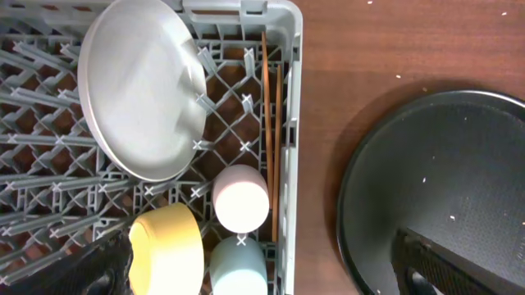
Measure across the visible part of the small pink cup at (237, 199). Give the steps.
Real size ≈ 5.8 cm
Endpoints: (213, 204), (267, 194)
Apparent size = sqrt((267 - 213)^2 + (204 - 194)^2) = 55 px
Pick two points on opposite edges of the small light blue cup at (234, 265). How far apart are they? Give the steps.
Real size ≈ 6.6 cm
Endpoints: (209, 265), (265, 265)
Apparent size = 265 - 209 = 56 px
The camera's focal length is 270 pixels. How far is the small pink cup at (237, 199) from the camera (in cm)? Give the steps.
Distance = focal length * real size / apparent size = 270 * 5.8 / 55 = 28.5 cm
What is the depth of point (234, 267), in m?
0.29
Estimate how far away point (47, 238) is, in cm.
37.6
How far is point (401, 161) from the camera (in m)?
0.39
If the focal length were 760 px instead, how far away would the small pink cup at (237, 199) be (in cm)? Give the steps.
Distance = focal length * real size / apparent size = 760 * 5.8 / 55 = 80.1 cm
